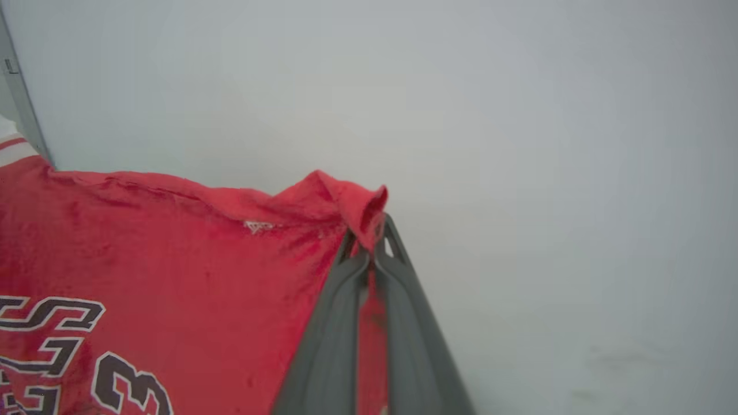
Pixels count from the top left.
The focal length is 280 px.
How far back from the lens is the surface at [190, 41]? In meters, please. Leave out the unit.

0.440

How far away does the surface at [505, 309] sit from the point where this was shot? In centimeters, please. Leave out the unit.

43.2

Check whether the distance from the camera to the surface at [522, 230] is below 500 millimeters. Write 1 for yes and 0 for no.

1

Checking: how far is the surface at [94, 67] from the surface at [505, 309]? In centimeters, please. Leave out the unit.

89.8

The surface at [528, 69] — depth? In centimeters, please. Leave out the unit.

30.7

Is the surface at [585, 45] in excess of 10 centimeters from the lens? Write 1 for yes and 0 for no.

1

